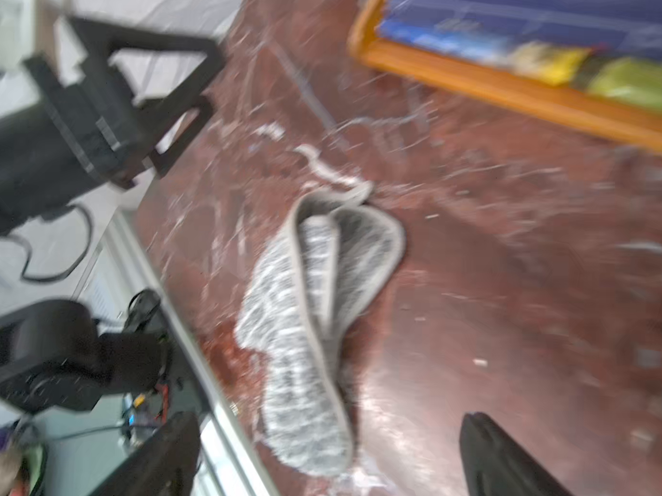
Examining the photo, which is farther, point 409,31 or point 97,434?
point 97,434

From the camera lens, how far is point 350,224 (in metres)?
0.26

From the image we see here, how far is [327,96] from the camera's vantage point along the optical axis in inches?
13.12

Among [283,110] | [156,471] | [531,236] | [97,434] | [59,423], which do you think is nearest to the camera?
[156,471]

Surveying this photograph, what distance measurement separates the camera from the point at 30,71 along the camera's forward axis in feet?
0.53

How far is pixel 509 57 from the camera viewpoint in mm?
204

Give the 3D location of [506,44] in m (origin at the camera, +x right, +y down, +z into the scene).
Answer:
(0.111, -0.121, 0.203)

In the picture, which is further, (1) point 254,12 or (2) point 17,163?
(1) point 254,12

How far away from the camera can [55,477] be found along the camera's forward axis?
468mm

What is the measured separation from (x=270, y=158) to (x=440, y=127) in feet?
0.62

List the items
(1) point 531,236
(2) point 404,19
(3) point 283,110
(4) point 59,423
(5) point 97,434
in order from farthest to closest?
(4) point 59,423, (5) point 97,434, (3) point 283,110, (2) point 404,19, (1) point 531,236

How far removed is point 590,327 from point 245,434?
0.28 meters

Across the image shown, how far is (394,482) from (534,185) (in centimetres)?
20.4

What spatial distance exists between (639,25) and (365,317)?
0.22 meters

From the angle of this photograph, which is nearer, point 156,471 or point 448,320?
point 156,471

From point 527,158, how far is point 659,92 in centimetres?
6.6

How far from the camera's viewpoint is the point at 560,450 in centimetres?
17.6

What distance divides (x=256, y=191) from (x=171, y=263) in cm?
16.5

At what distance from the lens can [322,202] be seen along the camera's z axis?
0.907 feet

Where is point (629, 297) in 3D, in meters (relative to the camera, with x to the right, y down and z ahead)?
(0.157, 0.024, 0.173)

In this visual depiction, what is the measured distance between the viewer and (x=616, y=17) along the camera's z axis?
0.535 ft

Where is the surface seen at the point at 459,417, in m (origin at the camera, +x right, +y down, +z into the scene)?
(0.080, 0.099, 0.206)

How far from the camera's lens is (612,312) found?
0.578ft
